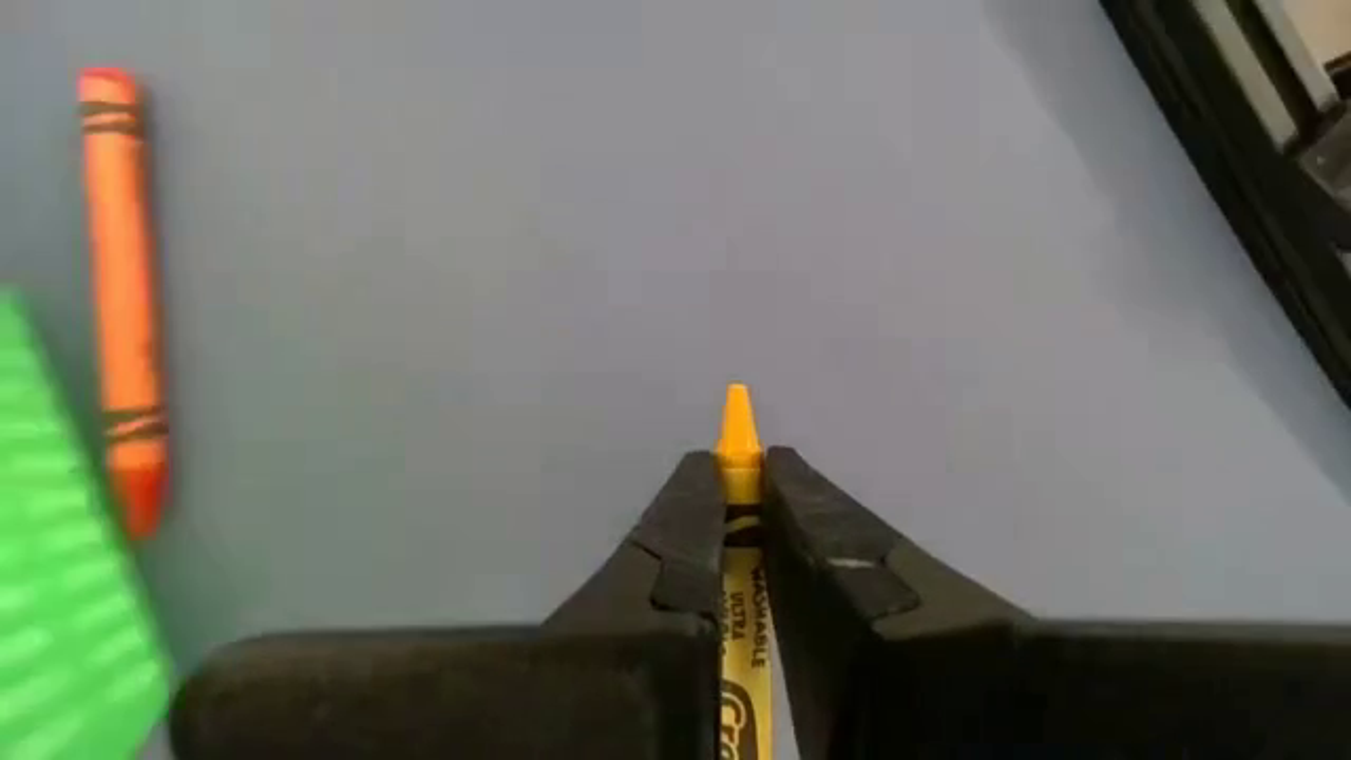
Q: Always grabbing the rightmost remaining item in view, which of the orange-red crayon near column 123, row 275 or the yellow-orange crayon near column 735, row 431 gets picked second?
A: the orange-red crayon
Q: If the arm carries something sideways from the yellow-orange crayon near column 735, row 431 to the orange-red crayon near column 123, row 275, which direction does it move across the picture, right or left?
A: left
